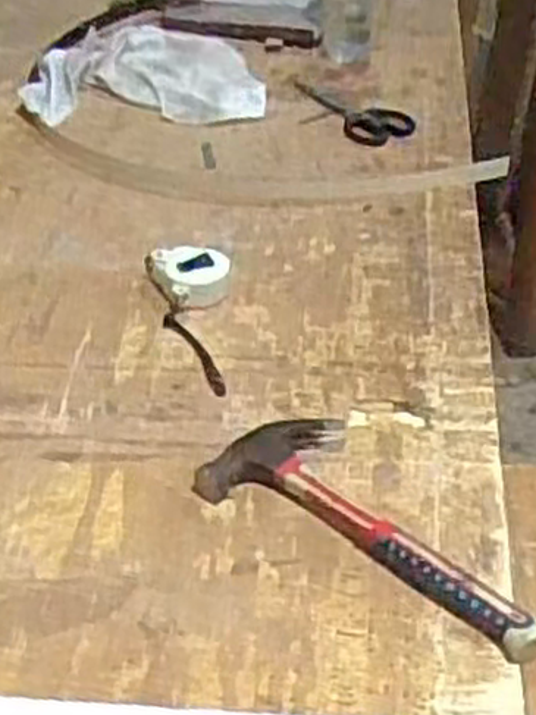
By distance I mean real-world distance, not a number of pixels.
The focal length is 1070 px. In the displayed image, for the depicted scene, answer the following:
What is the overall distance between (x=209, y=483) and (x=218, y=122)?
0.66 metres

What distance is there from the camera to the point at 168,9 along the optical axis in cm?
163.1

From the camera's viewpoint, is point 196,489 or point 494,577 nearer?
point 494,577

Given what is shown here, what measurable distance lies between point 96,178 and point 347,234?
32.6 centimetres

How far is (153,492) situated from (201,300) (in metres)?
0.25

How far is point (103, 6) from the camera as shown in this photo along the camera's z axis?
1.78 meters

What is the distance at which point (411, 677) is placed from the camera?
0.68 meters

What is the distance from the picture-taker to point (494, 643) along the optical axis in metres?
0.69

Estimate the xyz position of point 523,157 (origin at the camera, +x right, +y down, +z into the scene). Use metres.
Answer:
(0.514, -0.400, 2.200)

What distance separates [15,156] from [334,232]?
0.44 m

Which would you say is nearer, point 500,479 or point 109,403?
point 500,479

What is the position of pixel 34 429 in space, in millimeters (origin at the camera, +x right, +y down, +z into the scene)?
(-194, 60, 888)

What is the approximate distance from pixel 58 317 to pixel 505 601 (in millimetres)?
522

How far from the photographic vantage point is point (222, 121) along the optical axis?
4.482 feet

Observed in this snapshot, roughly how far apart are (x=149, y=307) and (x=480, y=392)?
314 millimetres

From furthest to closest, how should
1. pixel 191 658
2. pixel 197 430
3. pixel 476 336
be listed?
pixel 476 336
pixel 197 430
pixel 191 658

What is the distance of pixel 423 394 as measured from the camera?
916 millimetres

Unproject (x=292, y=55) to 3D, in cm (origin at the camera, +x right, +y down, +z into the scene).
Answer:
(3.4, -41.9, 152.3)

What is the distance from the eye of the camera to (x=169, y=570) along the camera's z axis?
2.496 ft

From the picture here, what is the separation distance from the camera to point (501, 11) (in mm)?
2119

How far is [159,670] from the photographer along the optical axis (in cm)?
69.1

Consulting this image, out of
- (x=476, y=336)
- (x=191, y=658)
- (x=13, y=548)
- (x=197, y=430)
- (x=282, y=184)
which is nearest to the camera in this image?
(x=191, y=658)

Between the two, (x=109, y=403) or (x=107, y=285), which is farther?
(x=107, y=285)
